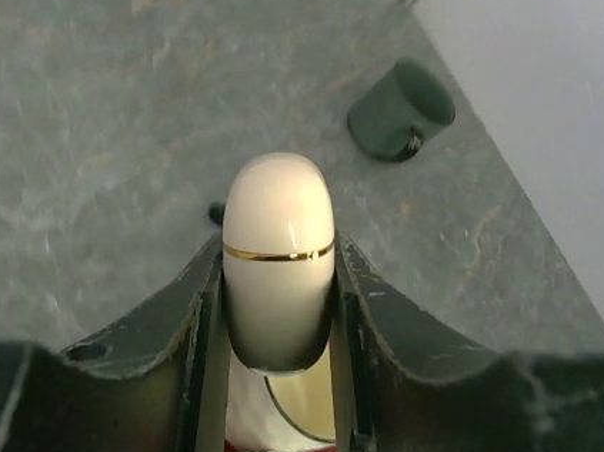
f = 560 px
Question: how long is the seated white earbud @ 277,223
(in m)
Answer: Roughly 0.047 meters.

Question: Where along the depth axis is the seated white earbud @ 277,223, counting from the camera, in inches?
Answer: It's about 4.3 inches away.

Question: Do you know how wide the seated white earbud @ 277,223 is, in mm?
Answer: Best guess: 22 millimeters.

